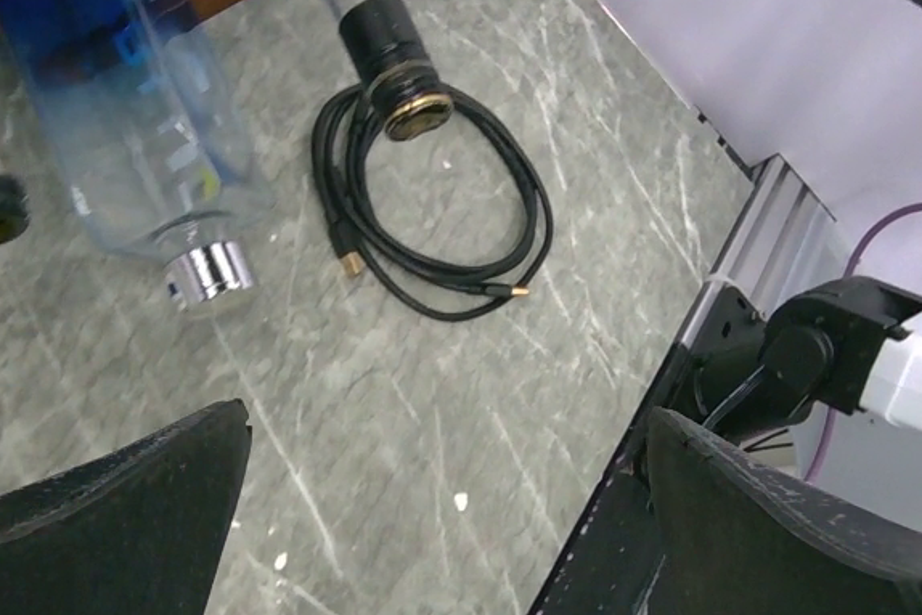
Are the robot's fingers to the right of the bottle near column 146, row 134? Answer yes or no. Yes.
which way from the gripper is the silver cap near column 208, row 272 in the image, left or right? Left.
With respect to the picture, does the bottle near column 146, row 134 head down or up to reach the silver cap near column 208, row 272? Down.
